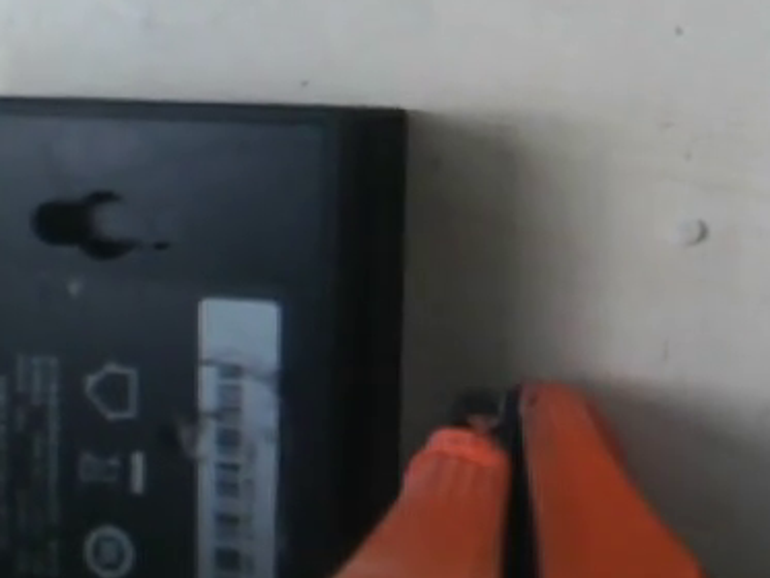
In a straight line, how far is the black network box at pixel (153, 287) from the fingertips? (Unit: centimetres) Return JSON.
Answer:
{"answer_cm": 4.6}
